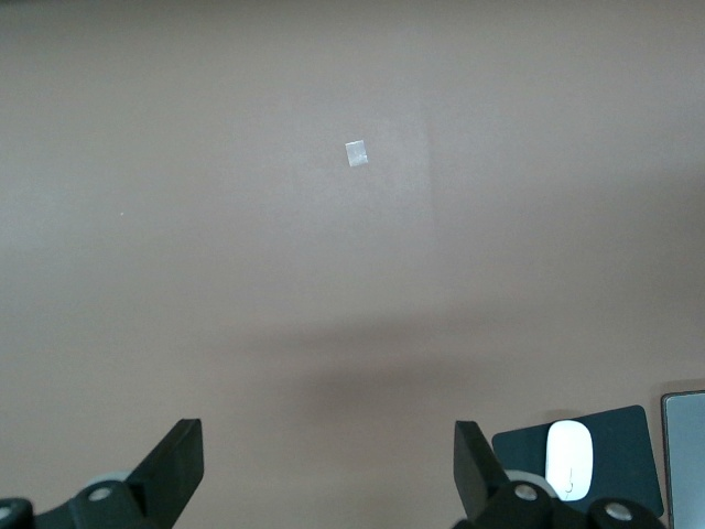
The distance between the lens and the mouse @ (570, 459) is 21.6 inches.
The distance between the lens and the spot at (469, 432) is 5.3 inches.
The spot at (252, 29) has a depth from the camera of 20.9 inches.
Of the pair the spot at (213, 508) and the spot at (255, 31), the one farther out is the spot at (213, 508).
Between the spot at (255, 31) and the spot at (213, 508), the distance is 25.8 inches.
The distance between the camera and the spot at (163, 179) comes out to 22.1 inches.
